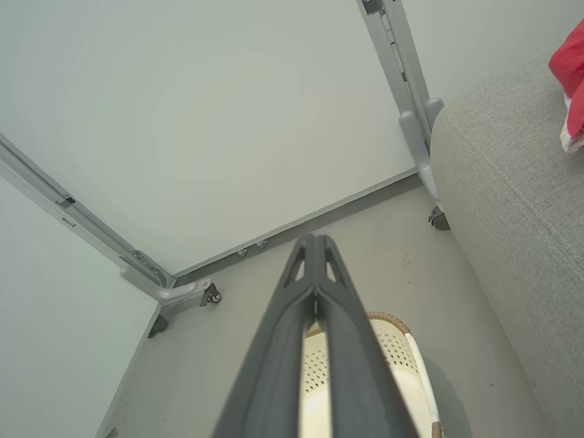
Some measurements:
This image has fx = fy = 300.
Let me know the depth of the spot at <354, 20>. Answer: 24.4 in.
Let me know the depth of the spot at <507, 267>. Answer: 11.3 in.
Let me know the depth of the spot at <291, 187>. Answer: 34.4 in.
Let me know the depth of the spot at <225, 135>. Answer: 31.1 in.
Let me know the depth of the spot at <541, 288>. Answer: 9.3 in.
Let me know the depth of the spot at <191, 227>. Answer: 38.9 in.
